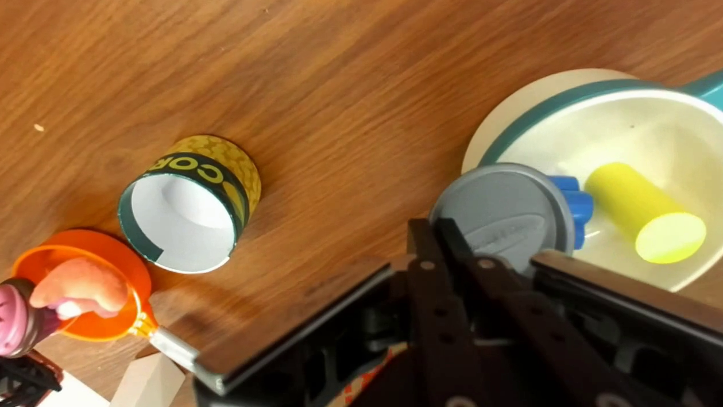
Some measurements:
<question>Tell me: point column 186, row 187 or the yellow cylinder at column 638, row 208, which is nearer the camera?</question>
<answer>The yellow cylinder at column 638, row 208</answer>
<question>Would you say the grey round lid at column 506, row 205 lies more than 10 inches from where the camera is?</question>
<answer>No</answer>
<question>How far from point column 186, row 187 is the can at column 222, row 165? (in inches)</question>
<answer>1.8 inches</answer>
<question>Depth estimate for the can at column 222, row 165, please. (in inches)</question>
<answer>9.4 inches</answer>
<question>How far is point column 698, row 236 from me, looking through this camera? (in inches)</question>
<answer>8.1 inches</answer>
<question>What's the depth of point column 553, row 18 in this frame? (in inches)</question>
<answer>8.5 inches</answer>
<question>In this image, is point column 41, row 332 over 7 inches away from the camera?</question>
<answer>Yes</answer>
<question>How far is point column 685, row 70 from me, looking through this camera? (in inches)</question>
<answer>8.8 inches</answer>
